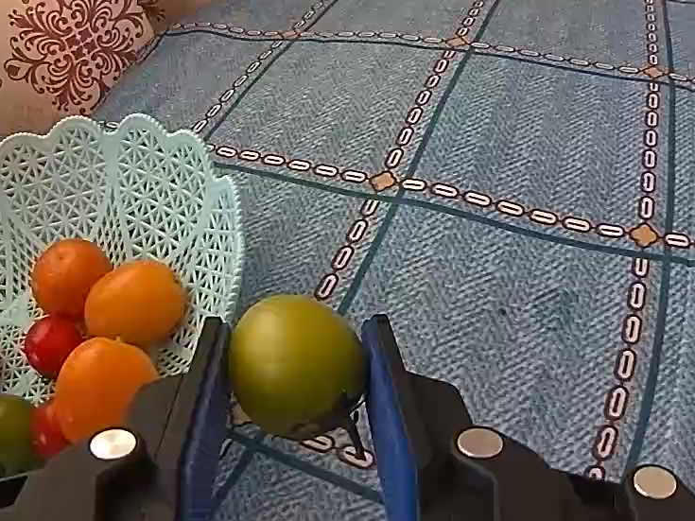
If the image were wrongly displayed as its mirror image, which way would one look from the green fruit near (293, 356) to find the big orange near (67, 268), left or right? Right.
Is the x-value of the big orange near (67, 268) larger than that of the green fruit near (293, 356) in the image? No.
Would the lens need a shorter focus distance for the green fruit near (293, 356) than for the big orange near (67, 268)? Yes.
